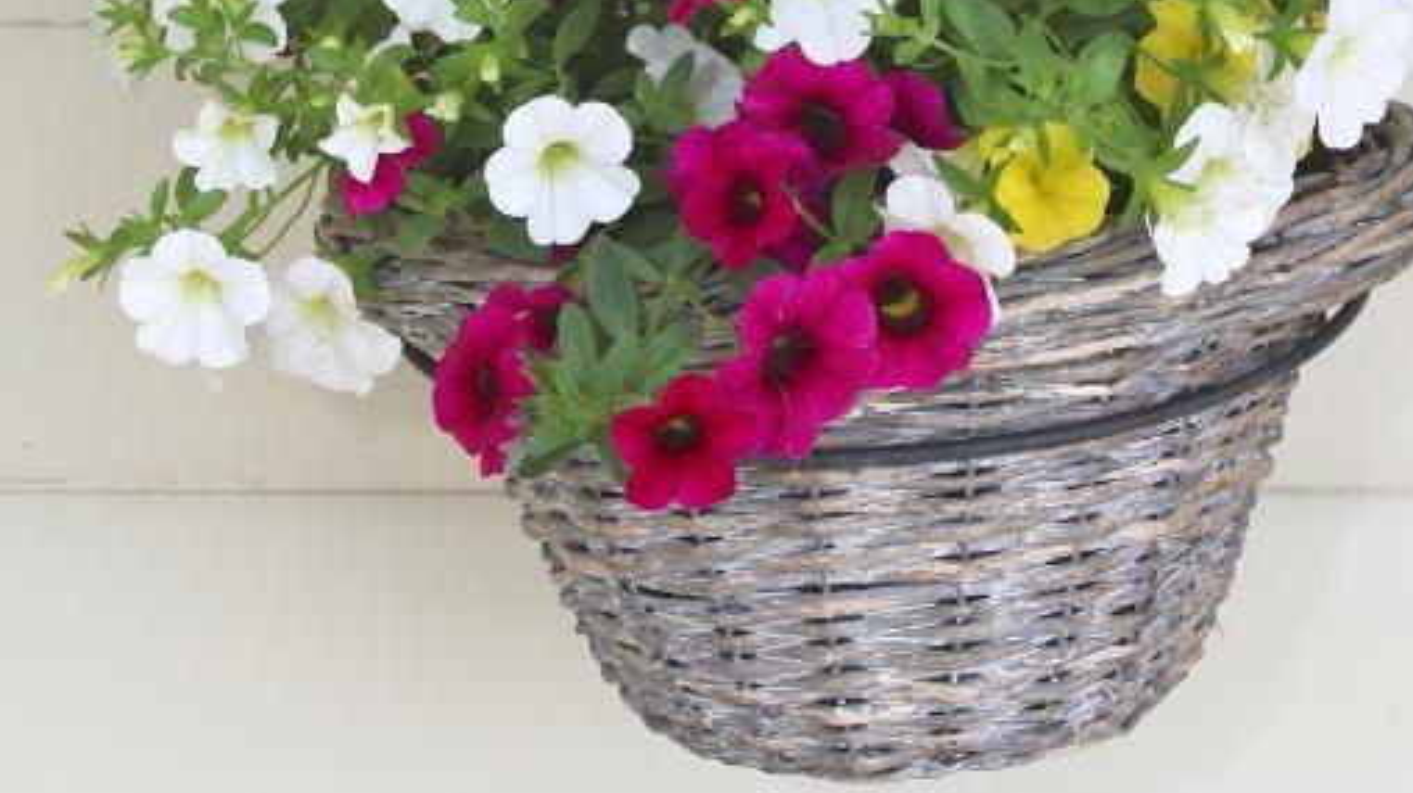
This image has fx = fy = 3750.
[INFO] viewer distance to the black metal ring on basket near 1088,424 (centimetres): 84.9
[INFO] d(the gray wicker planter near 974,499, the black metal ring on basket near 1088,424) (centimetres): 3.1
